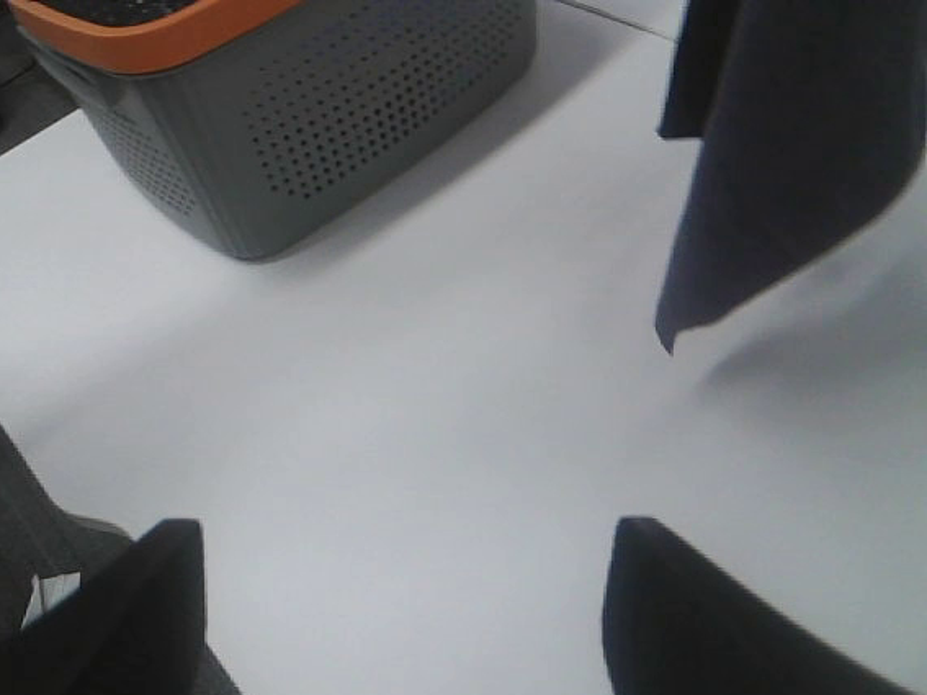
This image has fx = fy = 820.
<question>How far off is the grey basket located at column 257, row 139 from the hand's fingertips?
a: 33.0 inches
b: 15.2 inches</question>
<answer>b</answer>
